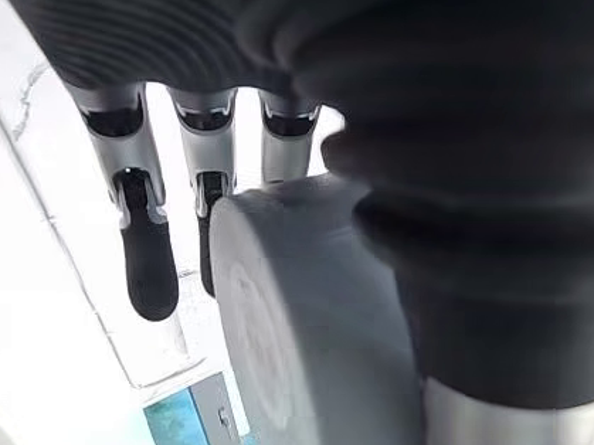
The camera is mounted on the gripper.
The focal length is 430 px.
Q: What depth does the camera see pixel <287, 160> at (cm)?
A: about 16.3 centimetres
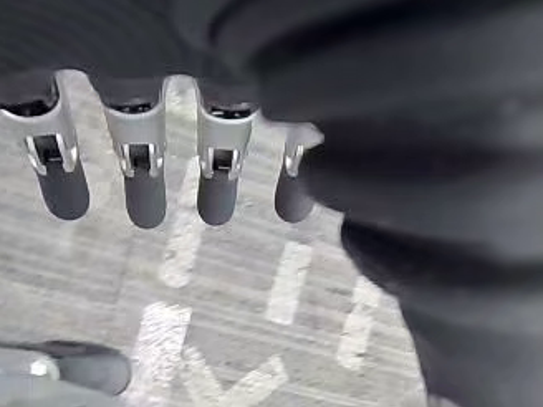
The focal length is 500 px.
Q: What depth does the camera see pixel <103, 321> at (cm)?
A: about 59.1 centimetres
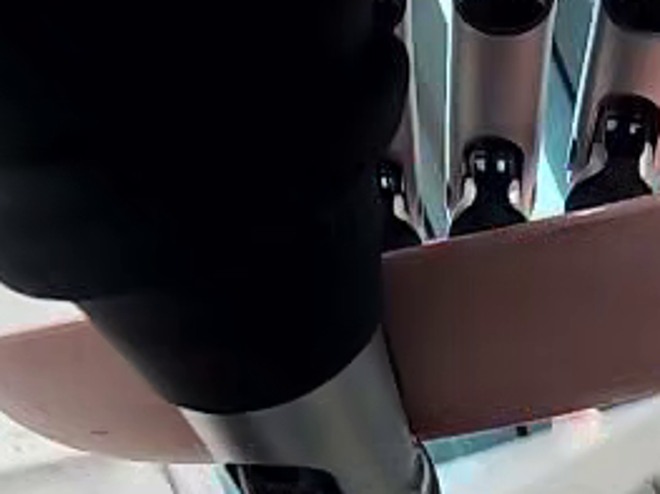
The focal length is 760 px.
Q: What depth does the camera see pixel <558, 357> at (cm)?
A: about 8.1 centimetres
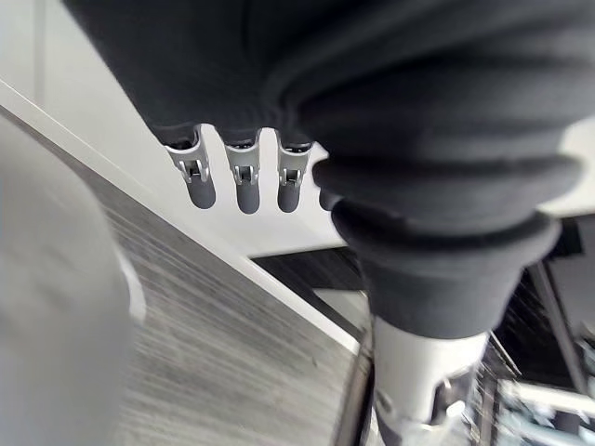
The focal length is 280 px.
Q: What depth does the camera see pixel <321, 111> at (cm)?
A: about 5.9 centimetres
